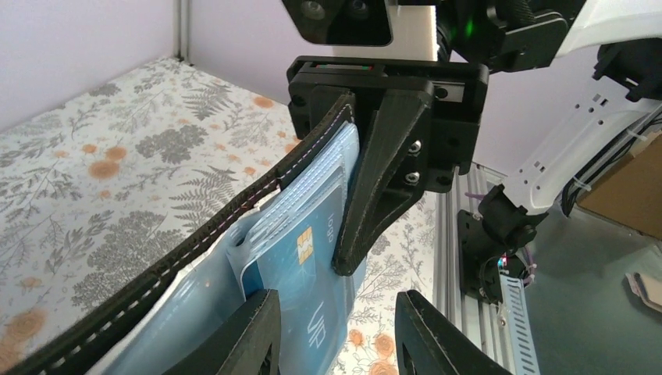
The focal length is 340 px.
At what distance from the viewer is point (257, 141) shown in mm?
669

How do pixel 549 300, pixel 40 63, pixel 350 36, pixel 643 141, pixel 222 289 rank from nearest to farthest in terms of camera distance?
pixel 222 289 < pixel 350 36 < pixel 40 63 < pixel 549 300 < pixel 643 141

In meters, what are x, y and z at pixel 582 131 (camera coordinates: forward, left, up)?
(0.429, -0.321, 0.070)

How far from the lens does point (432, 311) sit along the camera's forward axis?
0.247ft

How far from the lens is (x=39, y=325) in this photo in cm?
34.9

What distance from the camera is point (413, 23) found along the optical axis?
5.77 inches

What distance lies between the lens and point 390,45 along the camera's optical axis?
0.164 m

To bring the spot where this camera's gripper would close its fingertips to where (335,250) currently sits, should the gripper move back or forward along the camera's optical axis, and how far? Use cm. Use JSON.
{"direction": "forward", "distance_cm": 3.7}

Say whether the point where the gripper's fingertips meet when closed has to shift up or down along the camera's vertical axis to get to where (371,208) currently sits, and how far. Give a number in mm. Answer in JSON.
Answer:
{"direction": "up", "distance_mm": 26}

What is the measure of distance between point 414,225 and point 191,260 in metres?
0.579

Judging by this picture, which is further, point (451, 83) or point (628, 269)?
point (628, 269)

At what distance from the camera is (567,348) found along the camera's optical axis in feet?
1.714

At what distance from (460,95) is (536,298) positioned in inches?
22.23

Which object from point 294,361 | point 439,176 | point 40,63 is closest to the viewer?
point 294,361

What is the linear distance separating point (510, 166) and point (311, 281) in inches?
33.72

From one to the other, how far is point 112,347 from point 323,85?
0.131 metres

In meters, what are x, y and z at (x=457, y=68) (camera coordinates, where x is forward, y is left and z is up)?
(0.157, -0.059, 0.055)

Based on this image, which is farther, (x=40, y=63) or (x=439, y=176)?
(x=40, y=63)

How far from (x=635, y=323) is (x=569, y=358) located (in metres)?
0.212

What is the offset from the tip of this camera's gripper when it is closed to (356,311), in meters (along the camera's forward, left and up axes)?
(0.372, -0.031, -0.138)

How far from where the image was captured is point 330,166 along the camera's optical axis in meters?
0.119

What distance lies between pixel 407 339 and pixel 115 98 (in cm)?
72.9

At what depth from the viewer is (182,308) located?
7.9cm

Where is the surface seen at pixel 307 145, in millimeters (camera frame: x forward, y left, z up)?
(114, 8, 14)

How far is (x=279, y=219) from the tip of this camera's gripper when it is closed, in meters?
0.030

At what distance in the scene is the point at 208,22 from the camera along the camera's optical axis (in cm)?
79.7
